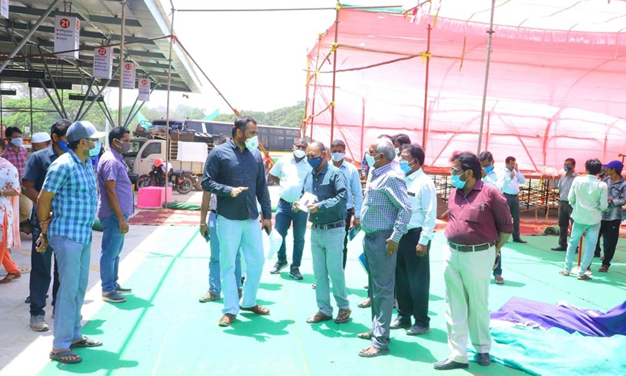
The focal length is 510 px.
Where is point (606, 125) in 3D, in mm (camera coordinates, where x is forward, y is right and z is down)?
(14172, 8204, -1760)

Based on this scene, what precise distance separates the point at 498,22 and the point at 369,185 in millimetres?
10698

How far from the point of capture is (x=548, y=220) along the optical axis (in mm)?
14031

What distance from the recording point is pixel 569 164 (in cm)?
938

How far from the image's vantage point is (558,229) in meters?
11.1

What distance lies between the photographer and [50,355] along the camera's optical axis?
3789 mm

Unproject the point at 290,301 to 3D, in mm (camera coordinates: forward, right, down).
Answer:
(5516, -249, 1230)

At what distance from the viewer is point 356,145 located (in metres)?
13.4

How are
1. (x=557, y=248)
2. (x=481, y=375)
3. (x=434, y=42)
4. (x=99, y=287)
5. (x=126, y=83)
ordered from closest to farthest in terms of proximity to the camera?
1. (x=481, y=375)
2. (x=99, y=287)
3. (x=557, y=248)
4. (x=434, y=42)
5. (x=126, y=83)

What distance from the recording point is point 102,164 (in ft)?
16.5

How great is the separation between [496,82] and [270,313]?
11.1 metres

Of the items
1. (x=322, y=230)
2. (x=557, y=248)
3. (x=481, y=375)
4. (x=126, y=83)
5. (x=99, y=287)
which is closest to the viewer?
(x=481, y=375)

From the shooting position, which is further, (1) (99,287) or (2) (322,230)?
(1) (99,287)

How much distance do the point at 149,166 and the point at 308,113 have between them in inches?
287

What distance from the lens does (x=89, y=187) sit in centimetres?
386

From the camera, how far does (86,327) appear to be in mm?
4480

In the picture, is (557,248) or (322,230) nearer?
(322,230)

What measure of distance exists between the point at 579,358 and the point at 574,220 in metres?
3.80

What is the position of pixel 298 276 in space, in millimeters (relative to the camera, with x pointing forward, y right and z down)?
(6445, -187, 1127)

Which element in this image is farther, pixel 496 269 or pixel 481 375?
pixel 496 269

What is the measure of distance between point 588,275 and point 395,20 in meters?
7.78

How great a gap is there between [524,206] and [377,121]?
22.7 ft

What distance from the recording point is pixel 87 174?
12.7 feet
